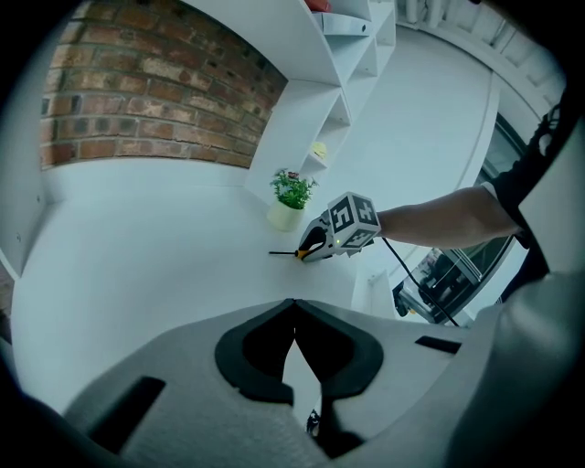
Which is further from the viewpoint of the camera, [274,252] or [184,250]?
[274,252]

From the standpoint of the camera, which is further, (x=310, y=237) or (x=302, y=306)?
(x=310, y=237)

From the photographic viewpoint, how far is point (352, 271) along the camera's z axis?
42.2 cm

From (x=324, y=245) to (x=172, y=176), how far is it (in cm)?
48.0

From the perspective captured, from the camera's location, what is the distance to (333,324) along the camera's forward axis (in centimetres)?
6.8

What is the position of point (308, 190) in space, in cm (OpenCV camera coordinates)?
(5.1, -12.7, 42.1)

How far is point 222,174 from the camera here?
479 millimetres

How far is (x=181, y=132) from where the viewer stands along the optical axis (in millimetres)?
319

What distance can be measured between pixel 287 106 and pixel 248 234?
0.50 m

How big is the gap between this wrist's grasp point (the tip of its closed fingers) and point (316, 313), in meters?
0.03

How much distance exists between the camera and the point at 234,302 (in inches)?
7.37

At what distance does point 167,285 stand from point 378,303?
2.164ft

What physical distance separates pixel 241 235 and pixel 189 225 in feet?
0.40

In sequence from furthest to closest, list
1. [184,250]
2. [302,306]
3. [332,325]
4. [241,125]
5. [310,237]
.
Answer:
[241,125] > [310,237] > [184,250] > [302,306] > [332,325]

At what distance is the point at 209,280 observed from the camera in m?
0.20

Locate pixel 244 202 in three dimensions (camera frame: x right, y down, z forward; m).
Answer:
(-0.170, -0.102, 0.472)

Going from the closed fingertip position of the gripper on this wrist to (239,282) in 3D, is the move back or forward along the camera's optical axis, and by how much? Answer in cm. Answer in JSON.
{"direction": "forward", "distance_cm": 11.0}

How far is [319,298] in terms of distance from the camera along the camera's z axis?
27.1 cm

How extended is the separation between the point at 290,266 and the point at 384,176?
862 mm

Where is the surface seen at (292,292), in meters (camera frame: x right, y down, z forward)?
(0.001, 0.118, 0.255)

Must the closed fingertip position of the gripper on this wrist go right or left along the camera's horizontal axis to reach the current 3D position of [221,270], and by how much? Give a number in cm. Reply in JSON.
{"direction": "left", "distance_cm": 13.1}

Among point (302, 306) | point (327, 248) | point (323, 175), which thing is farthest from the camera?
point (323, 175)

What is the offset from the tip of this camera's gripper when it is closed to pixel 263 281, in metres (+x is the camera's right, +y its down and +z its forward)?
(-0.061, 0.041, 0.135)

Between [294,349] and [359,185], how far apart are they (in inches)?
37.06

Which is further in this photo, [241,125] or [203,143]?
[241,125]

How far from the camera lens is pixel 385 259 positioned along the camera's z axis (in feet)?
2.90

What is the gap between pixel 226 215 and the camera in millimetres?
358
